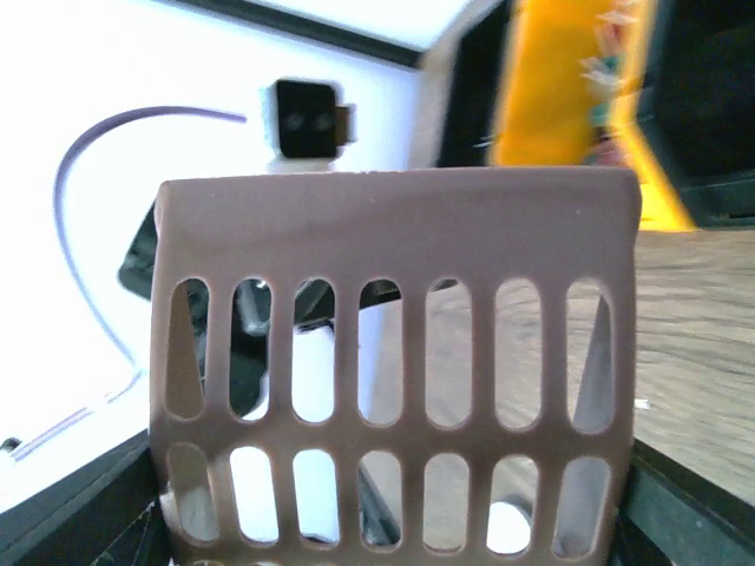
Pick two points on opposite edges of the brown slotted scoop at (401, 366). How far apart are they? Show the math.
True span ≈ 8.1 cm
Endpoints: (151, 366), (634, 366)
Span in the image = 634 - 151 = 483 px
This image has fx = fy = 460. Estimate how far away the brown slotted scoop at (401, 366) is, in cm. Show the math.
Depth = focal length × true span / span in the image = 460 × 8.1 / 483 = 7.7 cm
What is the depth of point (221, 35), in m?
0.754
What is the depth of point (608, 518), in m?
0.077
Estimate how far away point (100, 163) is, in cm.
71.9
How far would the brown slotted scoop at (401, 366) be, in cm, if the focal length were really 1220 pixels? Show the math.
Depth = focal length × true span / span in the image = 1220 × 8.1 / 483 = 20.5 cm
